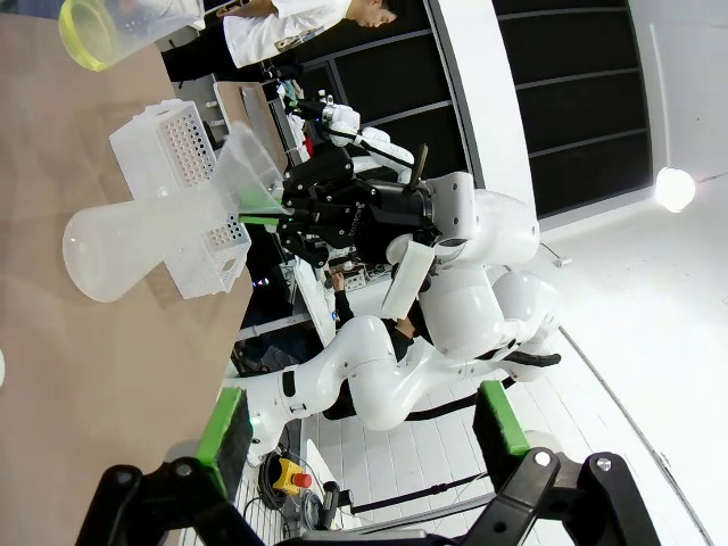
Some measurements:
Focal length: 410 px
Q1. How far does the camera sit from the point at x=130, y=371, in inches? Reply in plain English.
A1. Looking through the camera, the point at x=130, y=371 is about 15.4 in away.

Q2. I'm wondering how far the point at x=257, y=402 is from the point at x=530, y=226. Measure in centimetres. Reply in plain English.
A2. The straight-line distance between the point at x=530, y=226 and the point at x=257, y=402 is 62.6 cm.

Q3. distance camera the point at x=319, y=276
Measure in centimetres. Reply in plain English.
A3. The camera sees the point at x=319, y=276 at a depth of 236.9 cm.

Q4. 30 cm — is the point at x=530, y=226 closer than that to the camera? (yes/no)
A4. no

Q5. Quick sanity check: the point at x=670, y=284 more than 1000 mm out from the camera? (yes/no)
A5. yes

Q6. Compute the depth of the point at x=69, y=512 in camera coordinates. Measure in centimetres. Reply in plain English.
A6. Seen from the camera, the point at x=69, y=512 lies at a depth of 23.1 cm.

